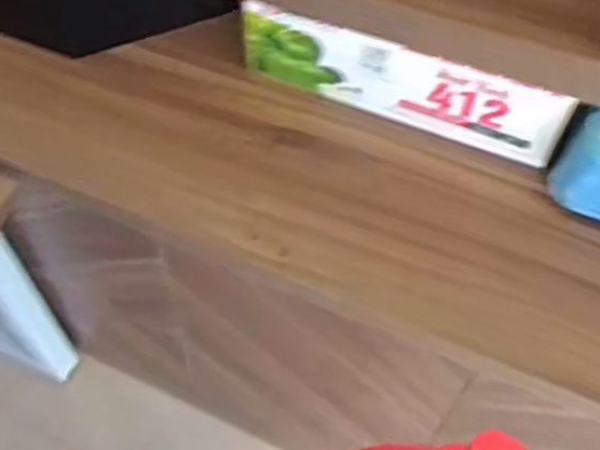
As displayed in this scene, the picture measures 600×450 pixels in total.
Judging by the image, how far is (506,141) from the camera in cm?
87.1

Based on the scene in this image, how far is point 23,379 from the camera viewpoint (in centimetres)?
147.1

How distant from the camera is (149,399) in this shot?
1571 mm

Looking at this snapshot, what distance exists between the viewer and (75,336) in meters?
1.418

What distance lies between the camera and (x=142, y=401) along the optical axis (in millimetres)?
1566

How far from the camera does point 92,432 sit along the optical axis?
155.3 centimetres

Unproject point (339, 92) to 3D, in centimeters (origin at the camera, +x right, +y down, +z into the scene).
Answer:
(4.3, -15.2, 90.6)

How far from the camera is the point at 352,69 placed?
867 mm

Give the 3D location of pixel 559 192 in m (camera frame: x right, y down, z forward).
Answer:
(0.258, -0.036, 0.845)

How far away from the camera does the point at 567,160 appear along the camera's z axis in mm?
822

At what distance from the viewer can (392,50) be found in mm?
821
